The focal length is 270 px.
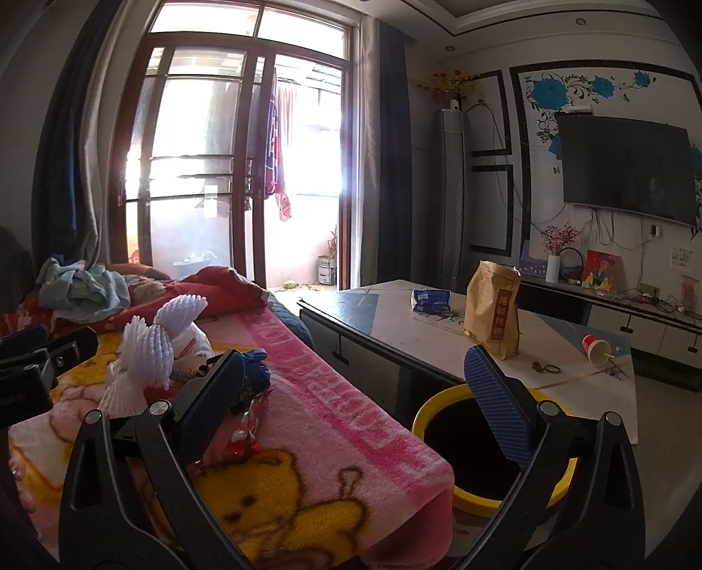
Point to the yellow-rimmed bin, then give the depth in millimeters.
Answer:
[443, 403], 390 millimeters

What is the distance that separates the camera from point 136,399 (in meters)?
0.182

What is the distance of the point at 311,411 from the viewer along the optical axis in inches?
11.65

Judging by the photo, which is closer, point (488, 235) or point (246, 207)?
point (246, 207)

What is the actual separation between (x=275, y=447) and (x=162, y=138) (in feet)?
6.066

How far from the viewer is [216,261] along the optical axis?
5.463 ft

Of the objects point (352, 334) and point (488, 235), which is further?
point (488, 235)

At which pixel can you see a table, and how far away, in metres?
(407,333), 0.868 metres

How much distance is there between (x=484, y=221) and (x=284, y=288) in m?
2.237

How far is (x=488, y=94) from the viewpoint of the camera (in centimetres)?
190.0

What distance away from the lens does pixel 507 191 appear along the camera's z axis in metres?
1.994

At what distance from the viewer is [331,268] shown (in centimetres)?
313.8

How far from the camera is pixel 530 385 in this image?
20.16 inches

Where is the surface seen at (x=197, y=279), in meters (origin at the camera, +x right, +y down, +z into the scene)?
(-0.451, 0.002, 0.703)

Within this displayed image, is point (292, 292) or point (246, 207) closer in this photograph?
point (246, 207)

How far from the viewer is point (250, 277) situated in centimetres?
181.4

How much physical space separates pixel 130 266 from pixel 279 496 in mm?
1466

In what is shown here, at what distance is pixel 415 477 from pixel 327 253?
3.036m

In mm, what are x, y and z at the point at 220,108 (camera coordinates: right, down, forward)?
(-901, -1174, 1430)
